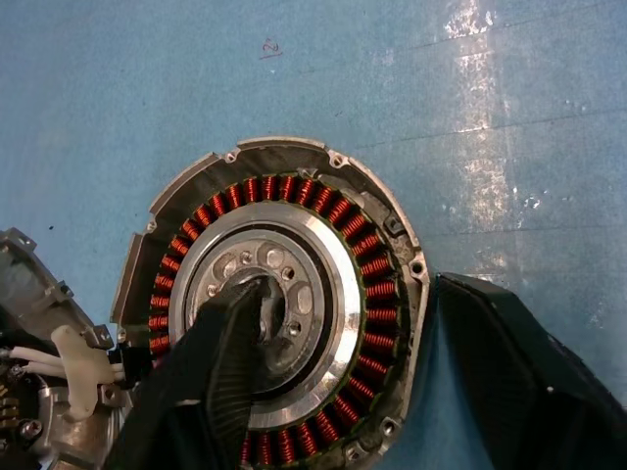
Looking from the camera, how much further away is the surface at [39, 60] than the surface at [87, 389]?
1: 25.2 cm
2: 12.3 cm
2: 12.3 cm
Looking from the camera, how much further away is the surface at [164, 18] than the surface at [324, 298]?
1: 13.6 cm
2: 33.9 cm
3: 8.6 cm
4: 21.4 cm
3: 8.6 cm
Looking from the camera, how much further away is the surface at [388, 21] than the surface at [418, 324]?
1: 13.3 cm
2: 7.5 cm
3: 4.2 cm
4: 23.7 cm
3: 4.2 cm
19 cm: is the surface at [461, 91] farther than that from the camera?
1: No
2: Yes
1: No
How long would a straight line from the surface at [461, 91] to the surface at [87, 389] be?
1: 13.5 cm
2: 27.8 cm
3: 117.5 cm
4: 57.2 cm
1: 13.5 cm
